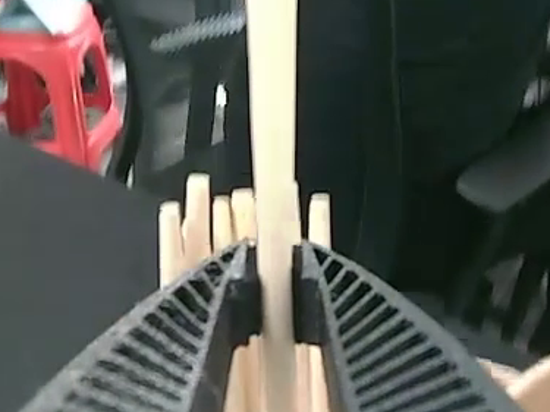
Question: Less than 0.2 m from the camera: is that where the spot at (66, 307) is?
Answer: No.

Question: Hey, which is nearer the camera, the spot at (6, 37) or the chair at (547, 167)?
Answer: The chair at (547, 167).

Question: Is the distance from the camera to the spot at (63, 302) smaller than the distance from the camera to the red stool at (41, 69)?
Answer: Yes.

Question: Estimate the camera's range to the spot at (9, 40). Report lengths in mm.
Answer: 1542 mm.

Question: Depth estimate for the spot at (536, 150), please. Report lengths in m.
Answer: 0.63 m.

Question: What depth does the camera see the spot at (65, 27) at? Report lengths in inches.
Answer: 61 in.

